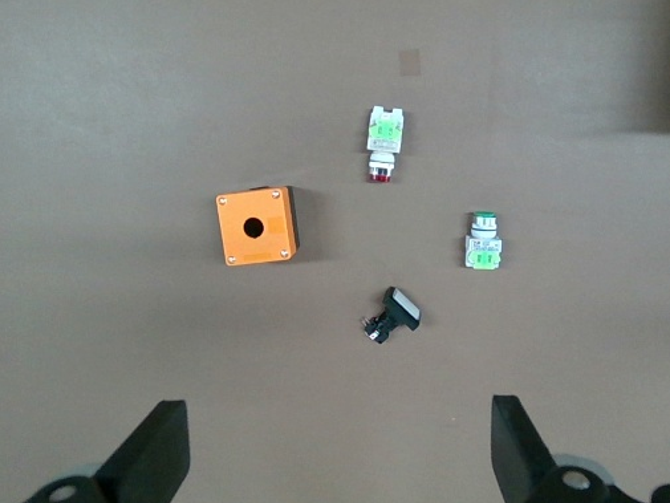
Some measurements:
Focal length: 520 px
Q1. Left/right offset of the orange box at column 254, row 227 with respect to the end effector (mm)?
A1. I'd say 120 millimetres to the left.

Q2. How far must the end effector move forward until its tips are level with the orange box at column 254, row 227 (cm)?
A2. The orange box at column 254, row 227 is 38.7 centimetres ahead.

